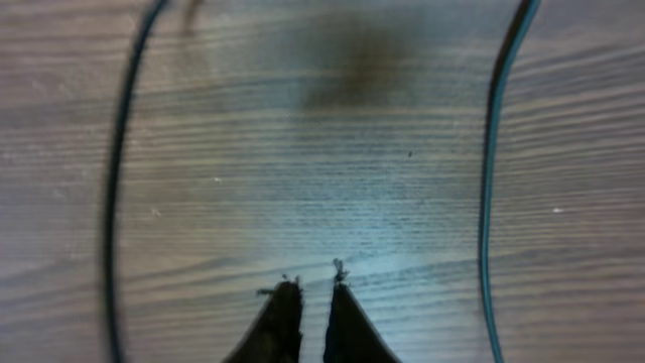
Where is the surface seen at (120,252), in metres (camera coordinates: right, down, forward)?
(-0.115, 0.042, 0.187)

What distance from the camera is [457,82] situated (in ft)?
0.421

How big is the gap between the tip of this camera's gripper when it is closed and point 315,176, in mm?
68

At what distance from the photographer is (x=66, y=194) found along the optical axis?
17.4cm

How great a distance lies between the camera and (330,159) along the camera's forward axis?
0.148 metres

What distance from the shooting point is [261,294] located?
0.188 meters

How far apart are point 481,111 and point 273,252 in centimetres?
11.9

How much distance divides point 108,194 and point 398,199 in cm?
14.9

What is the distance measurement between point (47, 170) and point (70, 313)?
0.107 meters

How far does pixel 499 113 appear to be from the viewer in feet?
0.430

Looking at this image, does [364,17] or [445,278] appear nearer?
[364,17]

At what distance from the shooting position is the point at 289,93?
138 mm

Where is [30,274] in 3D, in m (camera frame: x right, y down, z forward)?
(-0.181, 0.060, 0.203)

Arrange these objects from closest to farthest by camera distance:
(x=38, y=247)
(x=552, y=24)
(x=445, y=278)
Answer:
(x=552, y=24) → (x=445, y=278) → (x=38, y=247)

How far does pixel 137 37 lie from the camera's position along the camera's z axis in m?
0.135

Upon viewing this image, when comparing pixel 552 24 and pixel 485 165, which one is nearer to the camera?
pixel 552 24

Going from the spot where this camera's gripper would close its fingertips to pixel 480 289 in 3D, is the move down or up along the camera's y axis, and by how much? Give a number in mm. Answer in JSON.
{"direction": "down", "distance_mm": 22}

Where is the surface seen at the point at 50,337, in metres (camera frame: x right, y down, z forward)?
(-0.189, 0.111, 0.228)

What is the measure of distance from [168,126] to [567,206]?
0.184 m

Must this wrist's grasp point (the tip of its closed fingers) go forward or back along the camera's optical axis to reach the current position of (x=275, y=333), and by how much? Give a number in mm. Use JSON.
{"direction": "back", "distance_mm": 31}

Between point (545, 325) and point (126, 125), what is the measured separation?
0.777ft

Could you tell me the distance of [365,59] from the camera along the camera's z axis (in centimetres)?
12.9

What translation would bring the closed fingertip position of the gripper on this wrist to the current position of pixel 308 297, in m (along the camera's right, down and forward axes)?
(-0.006, 0.032, 0.090)

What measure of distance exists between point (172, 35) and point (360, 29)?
76 mm

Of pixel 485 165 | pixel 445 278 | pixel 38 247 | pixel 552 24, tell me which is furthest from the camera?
pixel 38 247

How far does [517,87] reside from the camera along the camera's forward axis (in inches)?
4.98

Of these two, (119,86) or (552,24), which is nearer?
(552,24)
